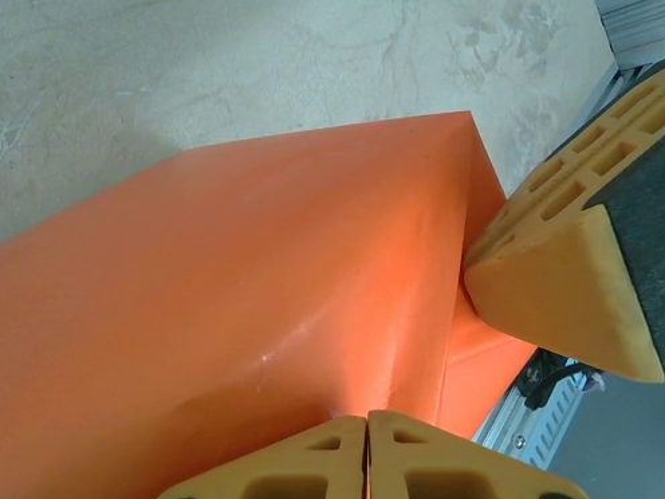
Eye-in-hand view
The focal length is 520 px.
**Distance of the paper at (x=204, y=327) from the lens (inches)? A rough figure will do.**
Around 3 in

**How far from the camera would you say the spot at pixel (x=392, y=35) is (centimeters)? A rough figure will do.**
Around 32 cm

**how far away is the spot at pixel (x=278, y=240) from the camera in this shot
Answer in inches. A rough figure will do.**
Around 4 in

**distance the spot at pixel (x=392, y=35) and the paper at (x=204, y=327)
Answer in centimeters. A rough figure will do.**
Around 28 cm

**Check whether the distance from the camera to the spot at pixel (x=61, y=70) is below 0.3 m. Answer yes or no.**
Yes

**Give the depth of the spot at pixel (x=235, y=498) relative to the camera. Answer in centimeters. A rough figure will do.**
Around 7 cm

